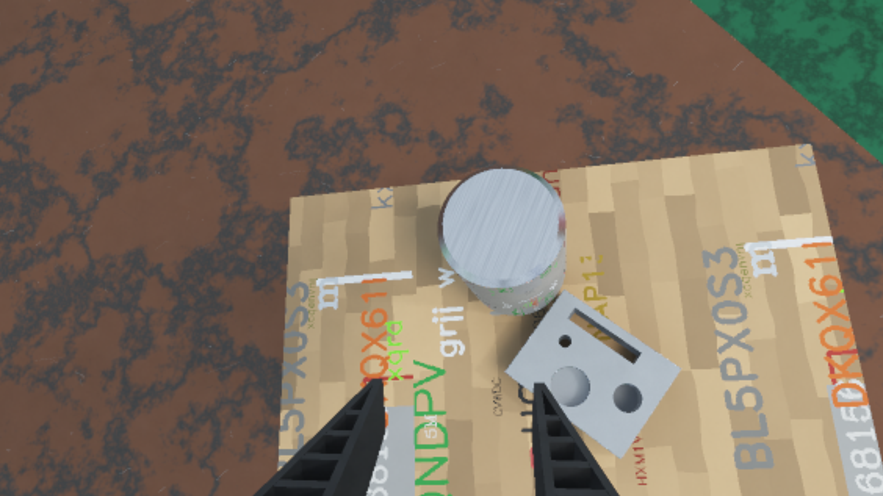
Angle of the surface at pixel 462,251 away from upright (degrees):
90
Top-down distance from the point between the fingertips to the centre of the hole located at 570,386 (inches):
1.3
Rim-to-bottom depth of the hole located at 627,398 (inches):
0.8
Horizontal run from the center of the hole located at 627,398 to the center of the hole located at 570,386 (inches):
1.5
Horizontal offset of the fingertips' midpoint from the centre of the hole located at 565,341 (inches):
1.9
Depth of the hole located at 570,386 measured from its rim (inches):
0.4
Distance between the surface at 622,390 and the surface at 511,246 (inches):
5.7
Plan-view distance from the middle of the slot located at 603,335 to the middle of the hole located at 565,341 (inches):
1.0
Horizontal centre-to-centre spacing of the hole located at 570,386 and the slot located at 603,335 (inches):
1.6
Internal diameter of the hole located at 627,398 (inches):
0.7
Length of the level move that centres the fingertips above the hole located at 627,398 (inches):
2.7
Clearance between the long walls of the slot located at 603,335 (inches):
0.4
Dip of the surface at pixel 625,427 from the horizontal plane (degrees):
0
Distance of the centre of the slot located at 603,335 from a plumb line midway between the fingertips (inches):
2.8
